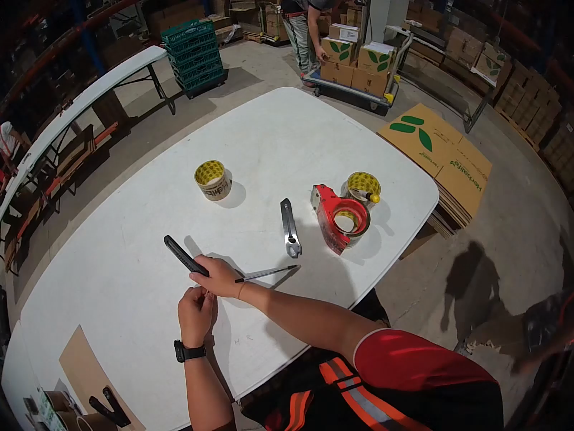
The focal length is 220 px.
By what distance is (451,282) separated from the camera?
1110 millimetres

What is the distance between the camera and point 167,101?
80.40 inches

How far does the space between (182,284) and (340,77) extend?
217.7cm

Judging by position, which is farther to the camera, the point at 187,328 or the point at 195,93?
the point at 195,93

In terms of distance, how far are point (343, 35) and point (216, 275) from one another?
7.195ft

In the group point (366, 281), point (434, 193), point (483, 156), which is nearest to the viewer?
point (366, 281)

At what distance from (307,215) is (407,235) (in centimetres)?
25.9

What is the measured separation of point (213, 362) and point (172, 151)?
25.78 inches

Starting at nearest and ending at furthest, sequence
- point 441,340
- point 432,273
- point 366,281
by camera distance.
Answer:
point 366,281 < point 441,340 < point 432,273

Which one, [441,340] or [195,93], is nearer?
[441,340]

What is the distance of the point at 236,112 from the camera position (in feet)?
2.475

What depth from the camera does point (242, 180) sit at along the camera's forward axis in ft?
1.927

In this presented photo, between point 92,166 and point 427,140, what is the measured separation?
10.072 ft

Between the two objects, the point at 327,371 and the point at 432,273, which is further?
the point at 432,273

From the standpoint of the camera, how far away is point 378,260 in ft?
1.533

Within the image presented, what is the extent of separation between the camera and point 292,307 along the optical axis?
0.380 metres

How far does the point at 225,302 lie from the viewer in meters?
0.443

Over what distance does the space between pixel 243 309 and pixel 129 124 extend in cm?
264.6

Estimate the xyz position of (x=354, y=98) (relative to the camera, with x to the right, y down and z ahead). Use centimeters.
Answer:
(67.1, -115.7, 189.5)

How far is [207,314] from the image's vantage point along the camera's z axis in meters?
0.383

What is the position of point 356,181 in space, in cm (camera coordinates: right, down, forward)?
(17.5, -8.5, 52.8)

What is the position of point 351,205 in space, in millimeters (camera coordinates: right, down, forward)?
(136, -21, 450)

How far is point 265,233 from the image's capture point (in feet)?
1.684
